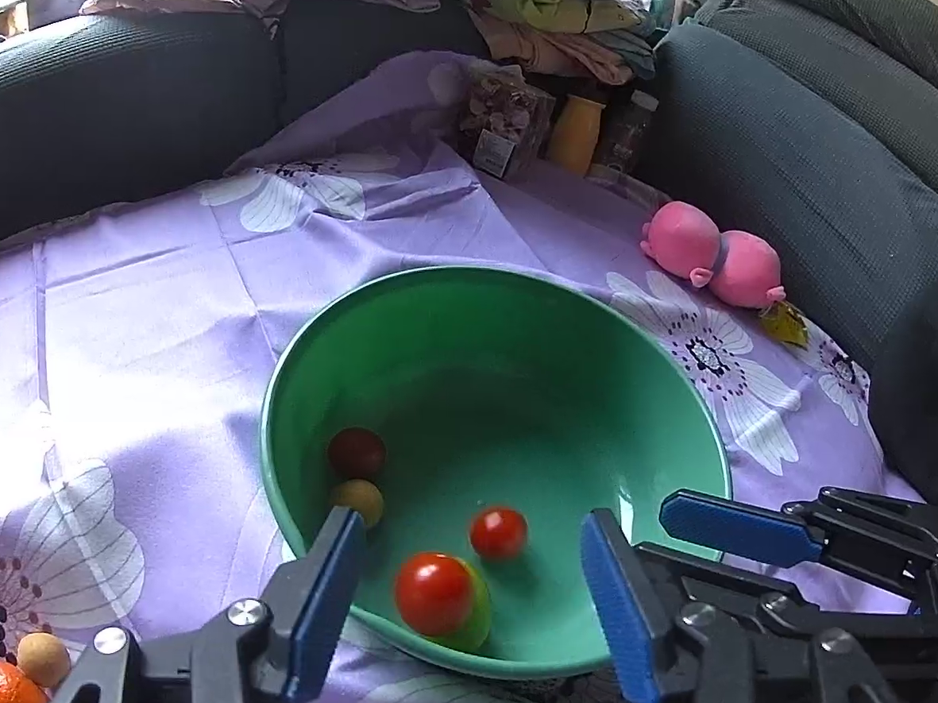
camera-to-pink pig toy distance: 481mm.
pixel of the yellow bottle: 576,131
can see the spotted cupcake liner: No.
small red tomato position in the image: 499,531
